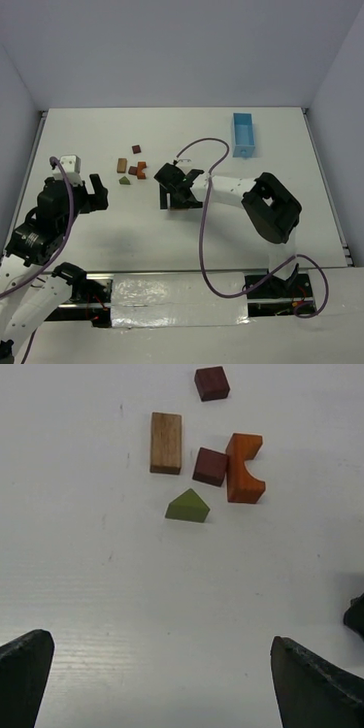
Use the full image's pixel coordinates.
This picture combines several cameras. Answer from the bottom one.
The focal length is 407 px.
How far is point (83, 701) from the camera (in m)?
0.341
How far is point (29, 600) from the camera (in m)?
0.353
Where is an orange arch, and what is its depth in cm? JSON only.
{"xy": [241, 469], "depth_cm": 38.1}
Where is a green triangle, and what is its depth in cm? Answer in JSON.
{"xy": [188, 505], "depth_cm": 36.4}
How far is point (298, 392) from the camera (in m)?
0.446
